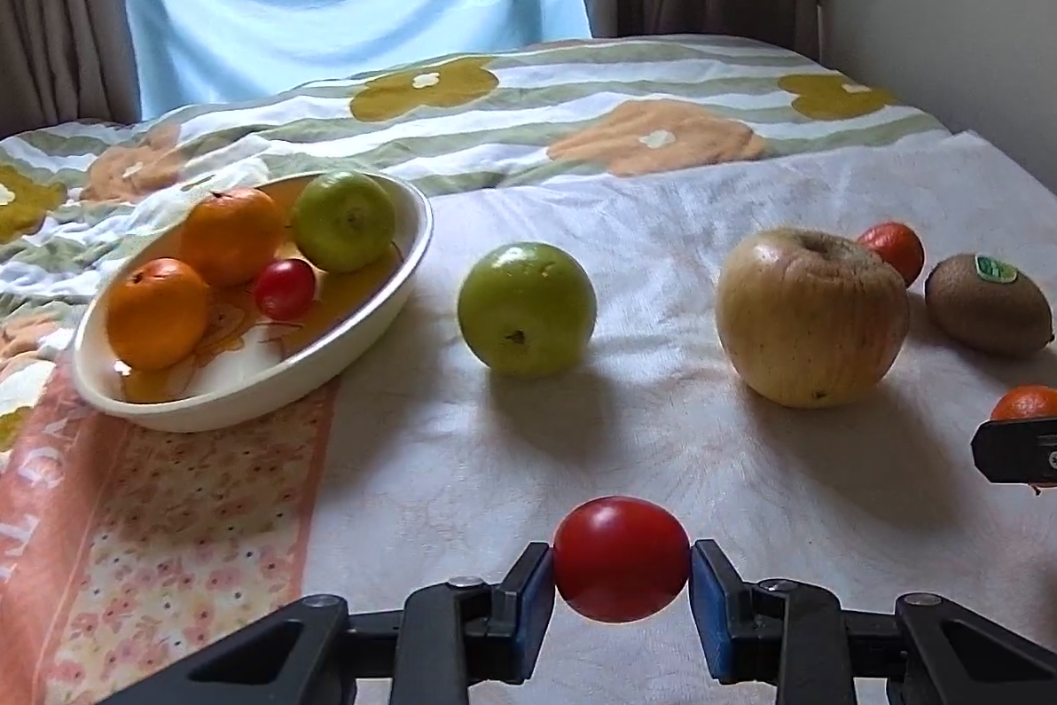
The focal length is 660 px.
Query: To slide the green apple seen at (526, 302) until it touches the kiwi, which way, left or right, must the green apple be pushed as seen in the image?
(A) left
(B) right
Result: (B)
Query: Is the list [the kiwi, the green apple] already sorted by image x from largest to smallest, with x growing rightward?
(A) no
(B) yes
Result: (B)
Query: Of the small red tomato seen at (619, 551) and the green apple, is the small red tomato seen at (619, 551) the one that isn't nearer the camera?
(A) yes
(B) no
Result: (B)
Query: Looking at this photo's reflection in a mirror, which side of the picture is the bowl seen at (260, 382) on, left or right?
(A) left
(B) right
Result: (B)
Query: Cropping away the upper part of the picture bit by bit, which of the small red tomato seen at (619, 551) or the green apple is the last to remain?
(A) the green apple
(B) the small red tomato
Result: (B)
